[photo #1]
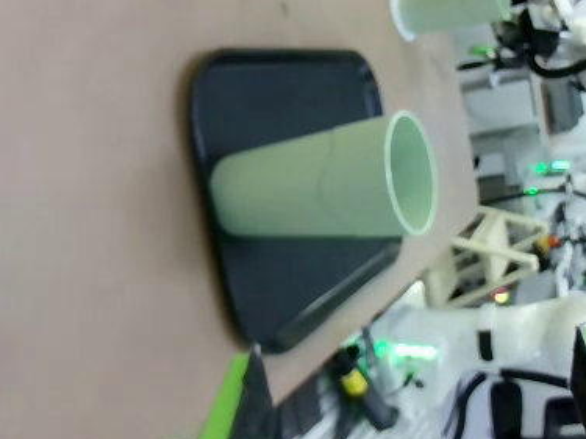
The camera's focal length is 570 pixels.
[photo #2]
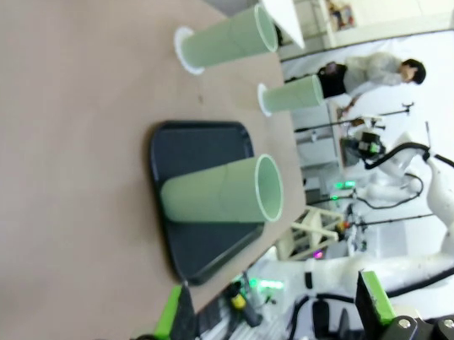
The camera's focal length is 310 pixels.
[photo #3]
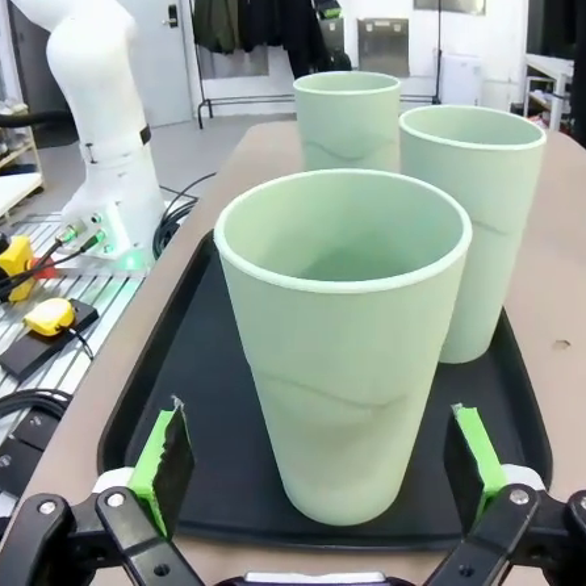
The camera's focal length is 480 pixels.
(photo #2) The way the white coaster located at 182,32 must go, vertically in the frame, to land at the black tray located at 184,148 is down.
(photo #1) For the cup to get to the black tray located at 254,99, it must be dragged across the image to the left.
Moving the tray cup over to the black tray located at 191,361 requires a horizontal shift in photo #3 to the left.
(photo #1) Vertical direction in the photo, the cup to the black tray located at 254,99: up.
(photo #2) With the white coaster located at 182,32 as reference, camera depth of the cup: closer.
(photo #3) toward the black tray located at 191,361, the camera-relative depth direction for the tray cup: farther
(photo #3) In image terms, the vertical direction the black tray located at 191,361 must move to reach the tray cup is up.
